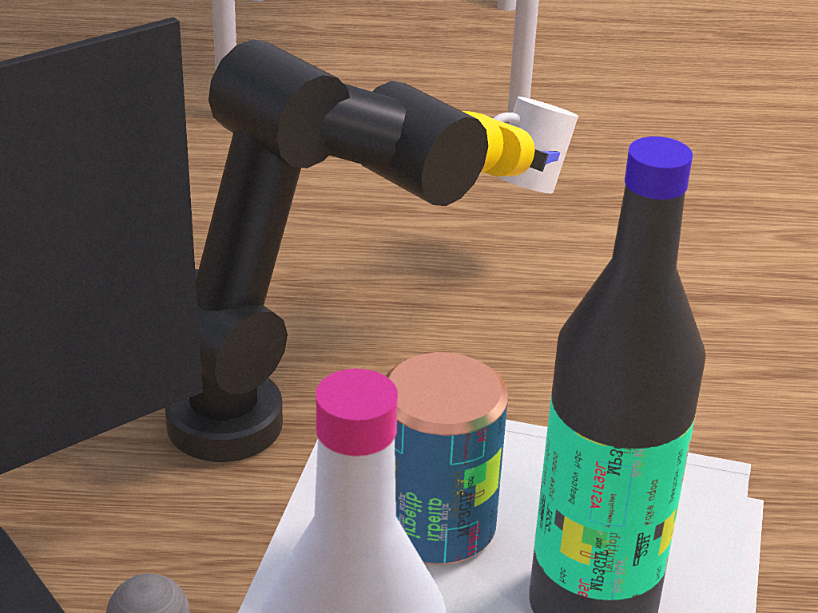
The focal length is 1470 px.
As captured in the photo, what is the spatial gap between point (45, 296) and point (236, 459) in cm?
32.7

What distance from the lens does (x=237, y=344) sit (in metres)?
1.313

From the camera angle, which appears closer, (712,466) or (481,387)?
(481,387)

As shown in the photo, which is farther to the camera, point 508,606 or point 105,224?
point 105,224

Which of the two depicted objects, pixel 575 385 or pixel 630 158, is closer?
pixel 630 158

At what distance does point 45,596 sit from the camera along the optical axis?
122.5 cm

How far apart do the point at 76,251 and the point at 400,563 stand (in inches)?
23.88

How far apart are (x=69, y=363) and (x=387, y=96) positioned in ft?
1.202

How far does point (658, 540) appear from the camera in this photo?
0.798 meters

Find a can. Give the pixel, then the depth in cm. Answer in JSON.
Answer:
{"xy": [448, 453], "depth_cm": 83.0}

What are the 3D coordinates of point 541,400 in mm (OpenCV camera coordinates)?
(132, 94, 1474)

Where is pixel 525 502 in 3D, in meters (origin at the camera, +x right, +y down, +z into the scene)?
(0.074, 0.124, 0.933)

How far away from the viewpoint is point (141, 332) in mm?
1188

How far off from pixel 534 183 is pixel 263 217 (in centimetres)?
39.3

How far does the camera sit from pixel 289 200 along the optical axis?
130.1 centimetres

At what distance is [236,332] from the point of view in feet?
4.279

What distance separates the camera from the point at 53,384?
3.802 feet

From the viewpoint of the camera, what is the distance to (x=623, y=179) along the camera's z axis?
6.021 feet
